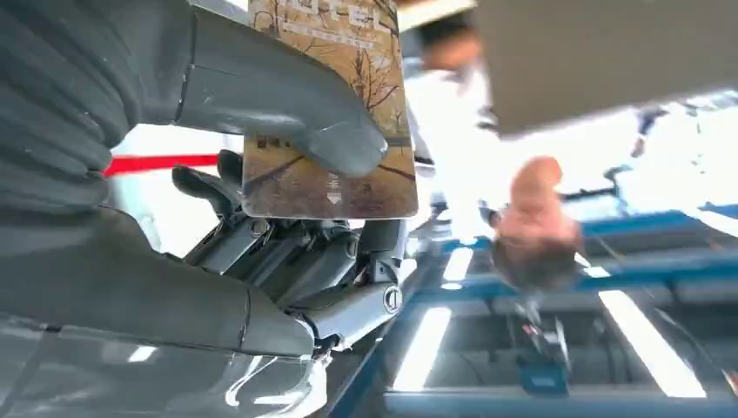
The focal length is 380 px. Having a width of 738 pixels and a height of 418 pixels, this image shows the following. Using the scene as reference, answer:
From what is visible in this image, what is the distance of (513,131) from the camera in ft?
1.208

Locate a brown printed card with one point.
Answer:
[369,186]

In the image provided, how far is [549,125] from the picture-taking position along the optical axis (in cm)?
35.8
